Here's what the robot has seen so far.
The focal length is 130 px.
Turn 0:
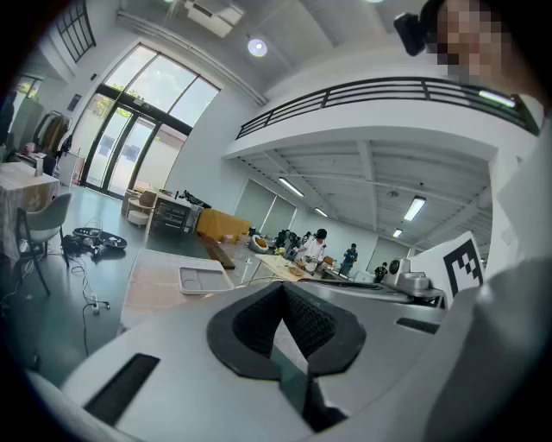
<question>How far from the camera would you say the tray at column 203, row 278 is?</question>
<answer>I'd say 2.3 feet.</answer>
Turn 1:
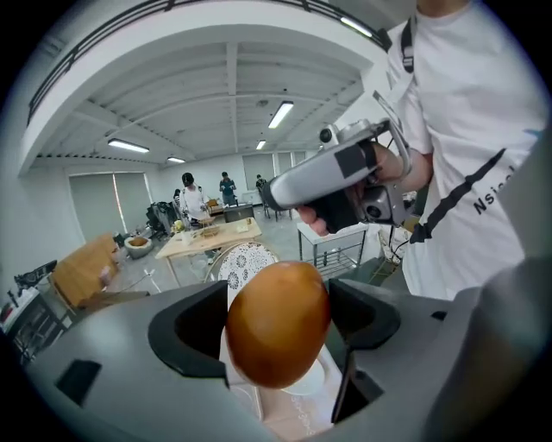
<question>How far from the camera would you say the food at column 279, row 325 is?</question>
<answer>The depth is 0.2 feet.</answer>
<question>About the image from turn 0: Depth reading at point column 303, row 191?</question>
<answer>That's 14.1 feet.</answer>
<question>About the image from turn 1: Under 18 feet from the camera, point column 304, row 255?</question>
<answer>Yes</answer>
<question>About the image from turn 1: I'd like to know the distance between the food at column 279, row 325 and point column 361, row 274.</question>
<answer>About 5.4 feet.</answer>
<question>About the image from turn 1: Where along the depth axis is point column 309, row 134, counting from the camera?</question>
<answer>13.1 feet from the camera.</answer>
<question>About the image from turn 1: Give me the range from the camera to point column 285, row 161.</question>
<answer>About 18.3 feet from the camera.</answer>
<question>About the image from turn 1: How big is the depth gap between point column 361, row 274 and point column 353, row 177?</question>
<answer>3.9 feet, approximately.</answer>
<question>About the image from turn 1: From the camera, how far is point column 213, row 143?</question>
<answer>12.2 feet from the camera.</answer>
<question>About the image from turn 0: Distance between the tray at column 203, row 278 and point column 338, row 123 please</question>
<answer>They're about 6.1 feet apart.</answer>
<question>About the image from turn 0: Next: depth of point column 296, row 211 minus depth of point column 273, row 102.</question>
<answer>The gap is 10.5 feet.</answer>
